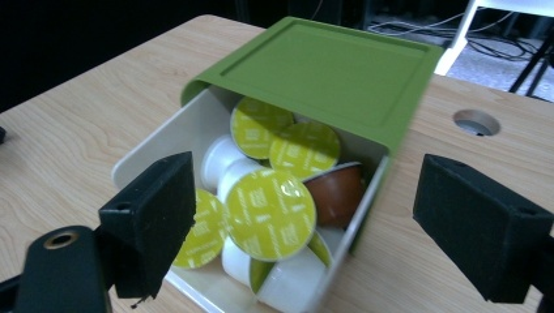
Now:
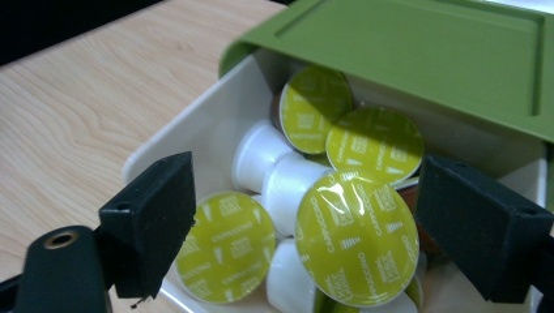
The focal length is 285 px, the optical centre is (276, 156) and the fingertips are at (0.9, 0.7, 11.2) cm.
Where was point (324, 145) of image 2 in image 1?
[268, 152]
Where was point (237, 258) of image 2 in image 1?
[197, 236]
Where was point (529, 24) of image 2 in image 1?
[420, 52]
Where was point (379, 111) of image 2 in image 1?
[311, 124]
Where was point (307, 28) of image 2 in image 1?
[247, 67]
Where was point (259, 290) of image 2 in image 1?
[215, 260]
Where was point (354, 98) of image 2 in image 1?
[294, 114]
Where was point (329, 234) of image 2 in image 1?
[248, 212]
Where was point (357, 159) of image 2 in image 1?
[290, 162]
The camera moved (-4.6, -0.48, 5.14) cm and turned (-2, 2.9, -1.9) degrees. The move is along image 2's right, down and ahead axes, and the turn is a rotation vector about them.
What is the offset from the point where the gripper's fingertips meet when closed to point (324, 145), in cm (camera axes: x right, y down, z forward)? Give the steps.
Same point in image 1: (268, 152)
Lens distortion: small
Without the rotation = (268, 152) rotated by (2, -2.9, 1.9) degrees = (254, 142)
Parallax in x = 254 - 324 = -70 px
Pixels from centre = 254 - 276 = -22 px
Depth = (focal length * move right - pixels from centre * move ahead) / parallax = (285 * (-4.6) - (-22) * 5.14) / (-70) = (-1311 - (-113.08)) / (-70) = -1197.92 / (-70) = 17.1 cm
Right of the camera = (x - centre x) * depth / focal length = (324 - 276) * 17.1 / 285 = 2.9 cm
Down from the camera = (y - centre y) * depth / focal length = (145 - 156) * 17.1 / 285 = -0.7 cm
From the fingertips = (right, down, depth) - fingertips = (2.9, -0.7, 17.1) - (0.9, 0.7, 11.2) = (2.0, -1.4, 5.9) cm
Between the fingers? no
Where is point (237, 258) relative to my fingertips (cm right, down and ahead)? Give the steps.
Same point in image 1: (197, 236)
Lens distortion: small
Without the rotation = (197, 236) rotated by (2, -2.9, 1.9) degrees = (180, 224)
Parallax in x = 180 - 237 = -57 px
Pixels from centre = 180 - 276 = -96 px
Depth = (focal length * move right - pixels from centre * move ahead) / parallax = (285 * (-4.6) - (-96) * 5.14) / (-57) = (-1311 - (-493.44)) / (-57) = -817.56 / (-57) = 14.3 cm
Right of the camera = (x - centre x) * depth / focal length = (237 - 276) * 14.3 / 285 = -2.0 cm
Down from the camera = (y - centre y) * depth / focal length = (258 - 156) * 14.3 / 285 = 5.1 cm
From the fingertips = (right, down, depth) - fingertips = (-2.0, 5.1, 14.3) - (0.9, 0.7, 11.2) = (-2.9, 4.4, 3.1) cm
Between the fingers? no
